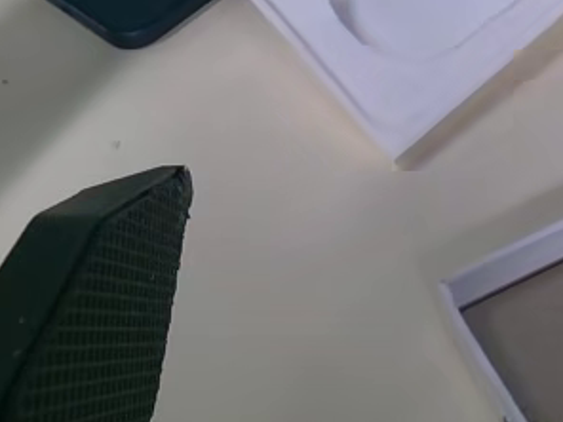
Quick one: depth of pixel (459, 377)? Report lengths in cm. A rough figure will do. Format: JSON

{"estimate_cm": 19}

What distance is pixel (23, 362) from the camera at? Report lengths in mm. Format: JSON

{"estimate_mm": 64}

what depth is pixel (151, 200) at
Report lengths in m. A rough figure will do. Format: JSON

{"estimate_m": 0.09}

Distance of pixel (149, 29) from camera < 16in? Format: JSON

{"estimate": true}

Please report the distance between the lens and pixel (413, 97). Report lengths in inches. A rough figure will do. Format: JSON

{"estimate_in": 9}

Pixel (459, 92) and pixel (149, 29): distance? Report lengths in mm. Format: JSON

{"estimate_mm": 119}

